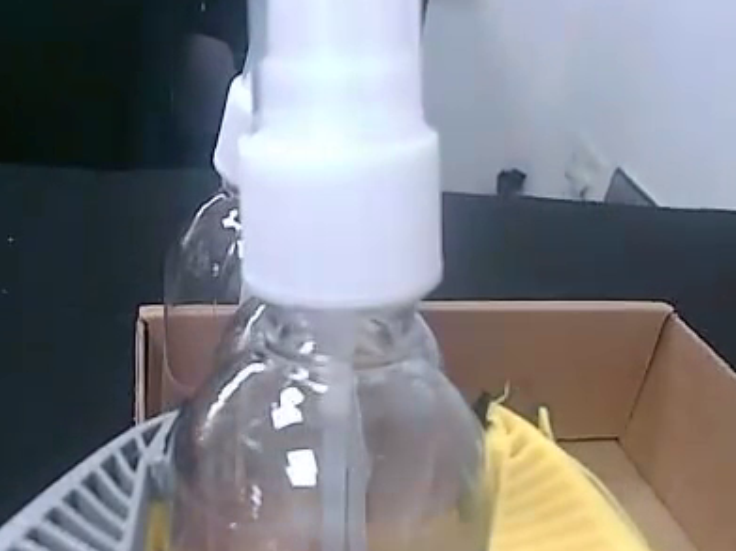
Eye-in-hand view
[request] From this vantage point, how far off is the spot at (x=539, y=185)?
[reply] 1601 millimeters
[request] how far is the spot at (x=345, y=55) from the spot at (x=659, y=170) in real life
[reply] 1185 millimeters
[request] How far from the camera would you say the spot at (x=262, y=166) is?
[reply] 94 millimeters
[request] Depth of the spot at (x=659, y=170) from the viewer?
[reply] 1200 millimeters
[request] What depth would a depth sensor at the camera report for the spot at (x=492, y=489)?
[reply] 110 millimeters
